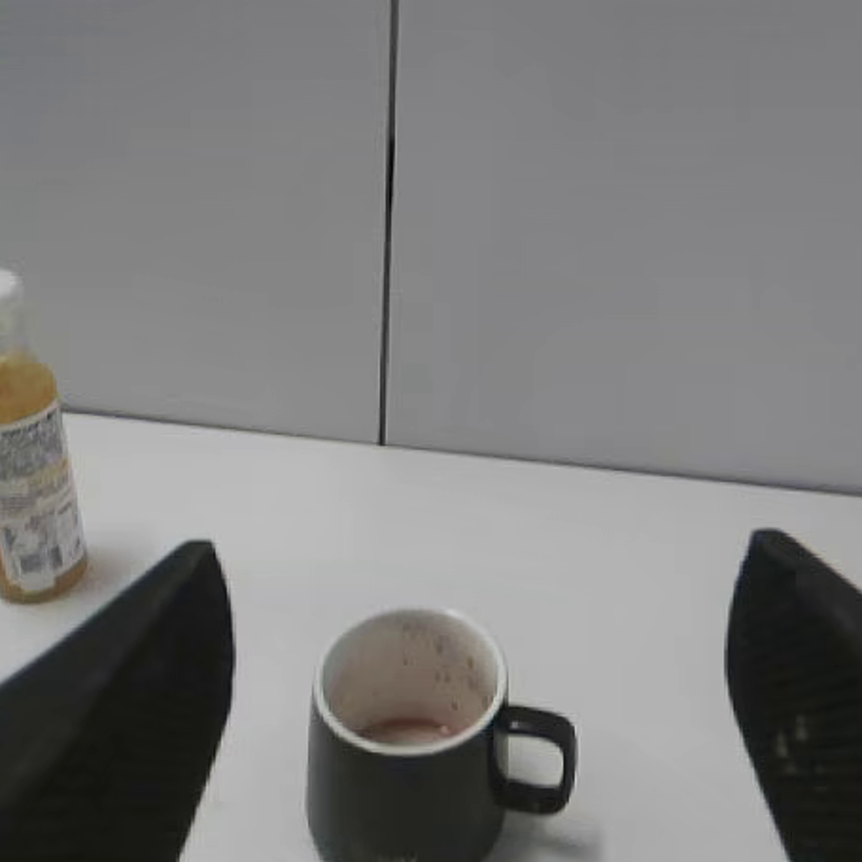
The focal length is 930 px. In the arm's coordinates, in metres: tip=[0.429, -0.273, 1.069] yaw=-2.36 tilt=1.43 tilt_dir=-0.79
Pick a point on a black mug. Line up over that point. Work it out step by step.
Black mug: pixel (411, 789)
Going straight down, the gripper lands: below the picture
Gap right in the picture: about -0.021 m
Gap up in the picture: about 0.136 m
Picture right, in the arm's axes = (cos(yaw), sin(yaw)) = (cos(-2.36), sin(-2.36)) = (-0.710, -0.704)
Picture up, in the arm's axes = (-sin(yaw), cos(yaw)) = (0.704, -0.710)
Move = gap right * picture right + gap up * picture up = -0.021 * (-0.710, -0.704) + 0.136 * (0.704, -0.710) = (0.111, -0.082) m
New position = tip + move = (0.429, -0.273) + (0.111, -0.082) = (0.540, -0.355) m
Distance to move = sqrt(0.111^2 + (-0.082)^2) = 0.138 m
Lined up already (within 0.02 m)? 0.138 >= 0.02, so no
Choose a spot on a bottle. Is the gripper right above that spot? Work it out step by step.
Bottle: pixel (4, 407)
Going straight down, the gripper lands: below the picture
Gap right in the picture: about -0.229 m
Gap up in the picture: about 0.312 m
Picture right, in the arm's axes = (cos(yaw), sin(yaw)) = (cos(-2.36), sin(-2.36)) = (-0.710, -0.704)
Picture up, in the arm's axes = (-sin(yaw), cos(yaw)) = (0.704, -0.710)
Move = gap right * picture right + gap up * picture up = -0.229 * (-0.710, -0.704) + 0.312 * (0.704, -0.710) = (0.382, -0.060) m
New position = tip + move = (0.429, -0.273) + (0.382, -0.060) = (0.811, -0.333) m
Distance to move = sqrt(0.382^2 + (-0.060)^2) = 0.387 m
Lined up (within 0.02 m)? 0.387 >= 0.02, so no
